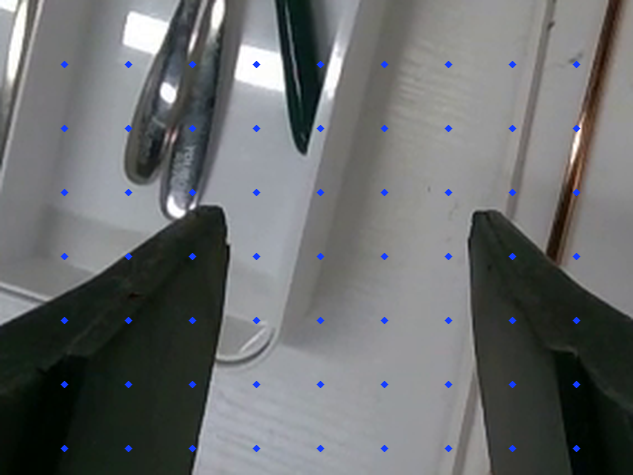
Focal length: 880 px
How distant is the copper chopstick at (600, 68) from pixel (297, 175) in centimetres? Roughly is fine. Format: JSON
{"value_cm": 11}

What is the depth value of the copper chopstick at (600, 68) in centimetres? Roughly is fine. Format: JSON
{"value_cm": 27}

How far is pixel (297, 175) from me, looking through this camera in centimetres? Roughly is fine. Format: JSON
{"value_cm": 30}

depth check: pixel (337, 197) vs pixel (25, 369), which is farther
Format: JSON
{"value": "pixel (337, 197)"}

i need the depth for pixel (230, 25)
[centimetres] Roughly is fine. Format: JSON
{"value_cm": 30}

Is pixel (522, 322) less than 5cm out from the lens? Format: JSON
{"value": false}

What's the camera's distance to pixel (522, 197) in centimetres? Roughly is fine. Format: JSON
{"value_cm": 29}

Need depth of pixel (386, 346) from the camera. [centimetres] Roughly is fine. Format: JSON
{"value_cm": 31}

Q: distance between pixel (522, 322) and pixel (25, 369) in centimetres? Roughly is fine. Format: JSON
{"value_cm": 5}

